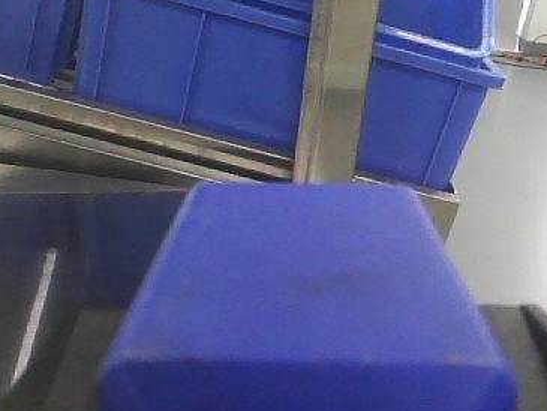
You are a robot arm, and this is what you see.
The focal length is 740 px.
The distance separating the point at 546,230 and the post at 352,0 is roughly 199 cm.
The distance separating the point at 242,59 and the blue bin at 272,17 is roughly 6 cm.
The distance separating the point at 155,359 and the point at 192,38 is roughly 76 cm.
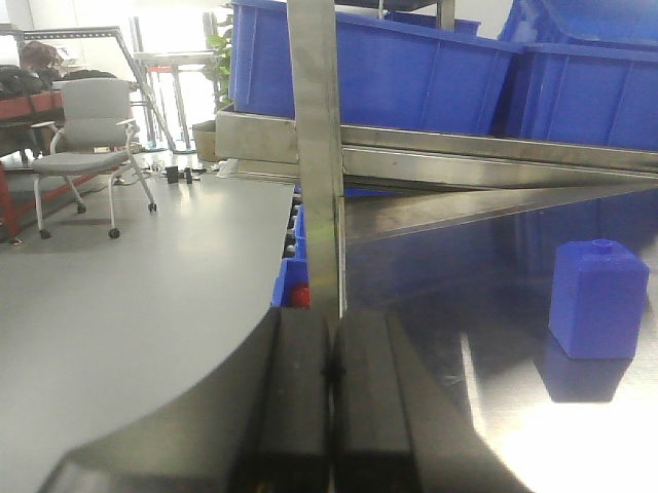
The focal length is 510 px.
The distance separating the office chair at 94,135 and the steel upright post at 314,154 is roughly 275 cm.
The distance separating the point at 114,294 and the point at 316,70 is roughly 171 cm.
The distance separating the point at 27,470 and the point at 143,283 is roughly 100 cm.
